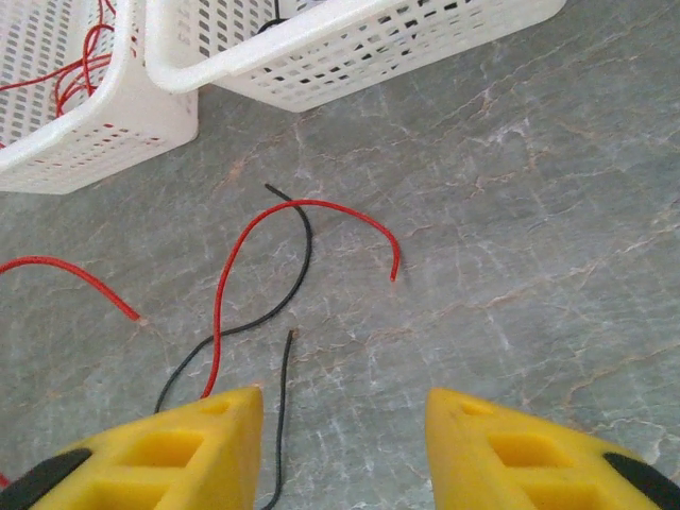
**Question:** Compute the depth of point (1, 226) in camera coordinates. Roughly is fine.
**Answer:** Point (1, 226) sits about 486 millimeters away.

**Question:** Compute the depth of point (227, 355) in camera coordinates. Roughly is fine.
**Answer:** Point (227, 355) sits about 299 millimeters away.

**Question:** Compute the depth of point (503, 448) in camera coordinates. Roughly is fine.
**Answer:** Point (503, 448) sits about 71 millimeters away.

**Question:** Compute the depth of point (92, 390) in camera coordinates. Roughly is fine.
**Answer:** Point (92, 390) sits about 354 millimeters away.

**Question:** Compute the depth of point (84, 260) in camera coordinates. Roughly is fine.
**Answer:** Point (84, 260) sits about 400 millimeters away.

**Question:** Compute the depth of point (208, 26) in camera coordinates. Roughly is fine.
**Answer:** Point (208, 26) sits about 274 millimeters away.

